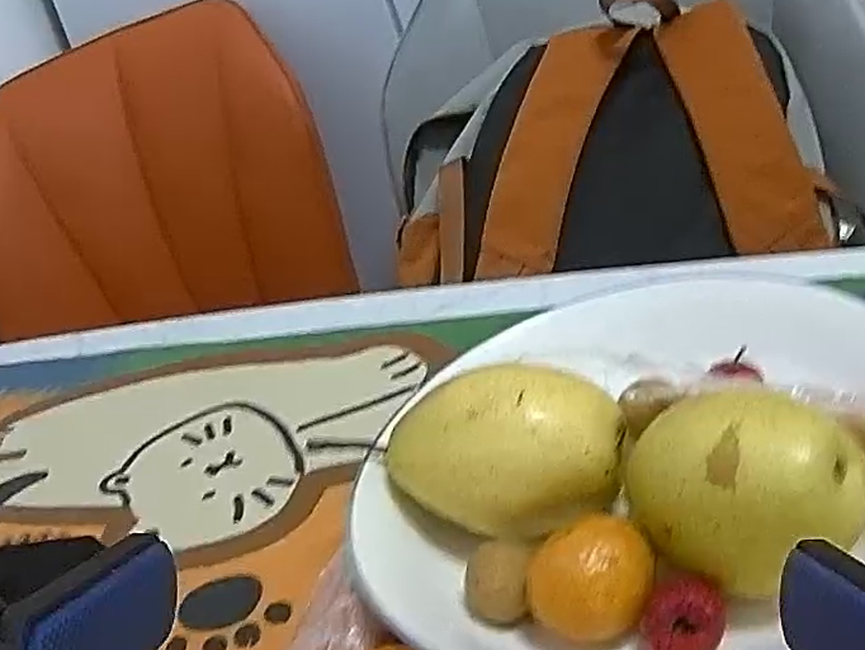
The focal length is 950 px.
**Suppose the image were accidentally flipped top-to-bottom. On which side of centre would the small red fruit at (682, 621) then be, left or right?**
right

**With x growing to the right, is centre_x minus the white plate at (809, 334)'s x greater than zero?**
no

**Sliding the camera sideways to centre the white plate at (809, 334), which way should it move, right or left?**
right

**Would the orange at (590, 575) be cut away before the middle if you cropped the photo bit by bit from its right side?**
yes

